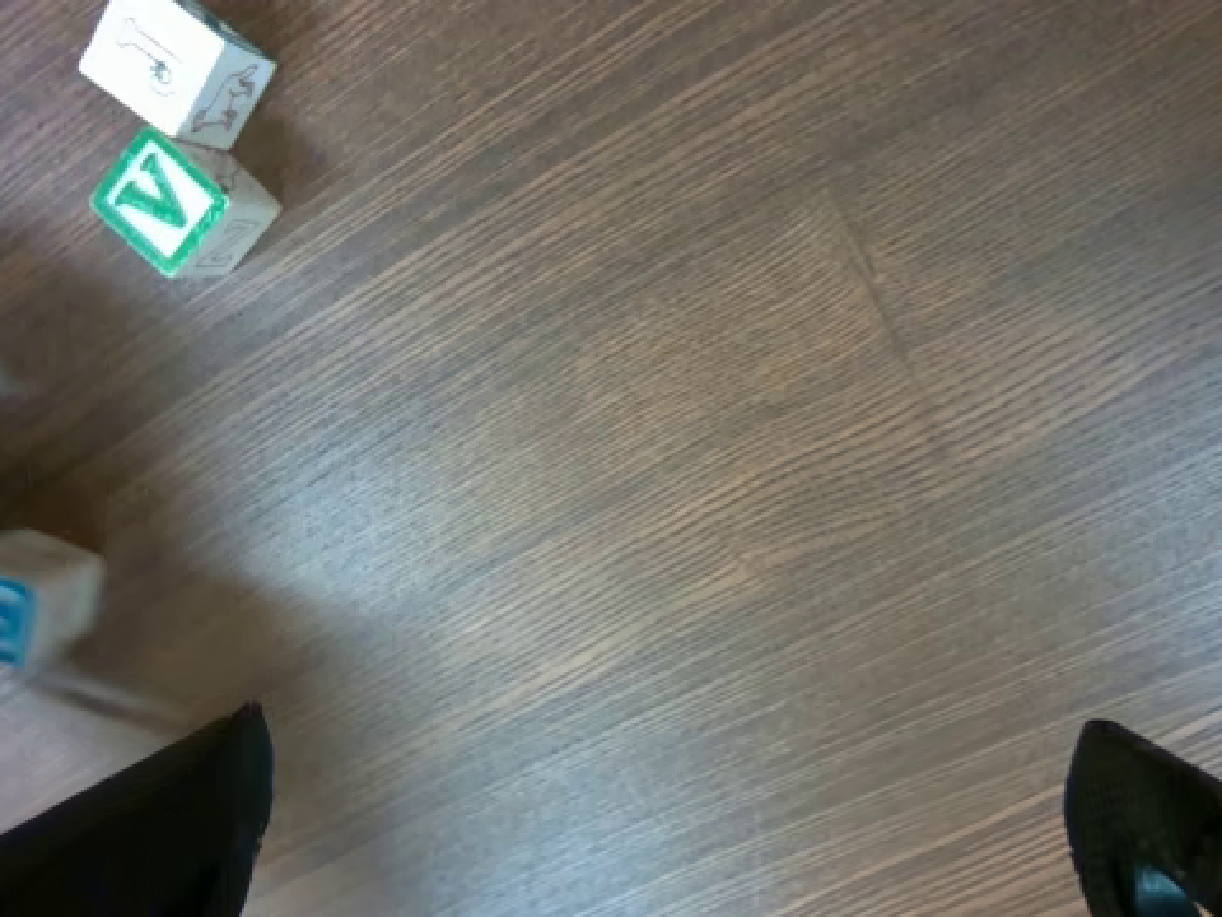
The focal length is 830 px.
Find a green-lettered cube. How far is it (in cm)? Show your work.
Pixel: (182, 202)
Edges: (142, 257), (225, 153)
Size in the image = sqrt((225 - 142)**2 + (257 - 153)**2) = 133 px
Actual size ~ 3.8 cm
Depth = focal length * actual size / size in the image = 830 * 3.8 / 133 = 23.7 cm
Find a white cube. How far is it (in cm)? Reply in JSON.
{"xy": [171, 59], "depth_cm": 21.4}
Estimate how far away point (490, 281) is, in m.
0.255
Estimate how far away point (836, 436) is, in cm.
26.4
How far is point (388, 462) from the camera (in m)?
0.271
